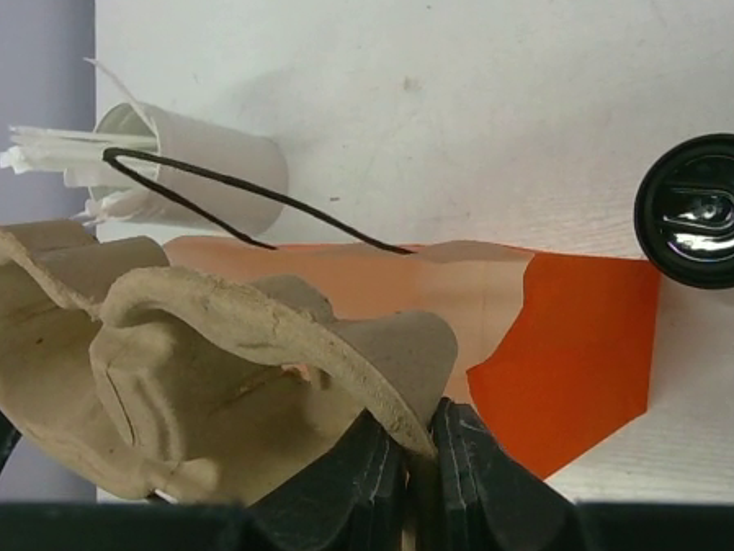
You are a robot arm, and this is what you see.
Operator: Pick the nearer of pixel x=265, y=476 and the takeout coffee located at x=718, y=211.
Robot: pixel x=265, y=476
Operator: depth of pixel x=308, y=492
(in cm) Number only.
Robot: 8
Operator: Range to pixel x=267, y=26? (in cm) Number only.
Robot: 69
Operator: Which sits further from the lens, pixel x=113, y=100 or pixel x=278, y=322?
Robot: pixel x=113, y=100
Operator: Pixel x=702, y=273 and pixel x=40, y=407: which of them is farther from the lens?
Robot: pixel x=702, y=273
Operator: What's the as-the-crow-flies distance from pixel x=113, y=100 to pixel x=308, y=492? (in cm) Number only.
Robot: 86
Operator: How far is pixel x=40, y=407 away from the takeout coffee located at x=718, y=211? (in cm) Number only.
Robot: 34
